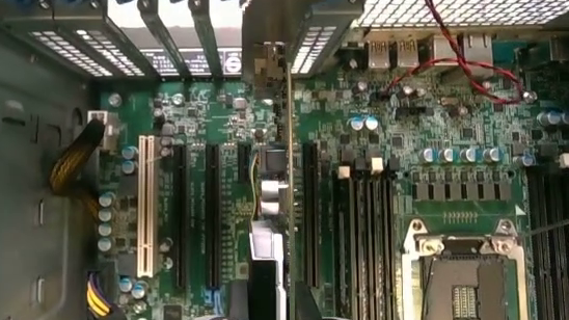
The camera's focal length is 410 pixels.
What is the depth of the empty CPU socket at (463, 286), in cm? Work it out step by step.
Actual size ≈ 7.6 cm
Endpoints: (403, 286), (525, 286)
Size in the image = 525 − 403 = 122 px
Depth = focal length × actual size ÷ size in the image = 410 × 7.6 ÷ 122 = 25.5 cm
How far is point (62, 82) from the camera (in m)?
0.23
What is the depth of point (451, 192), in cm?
25.3
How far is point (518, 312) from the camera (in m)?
0.25
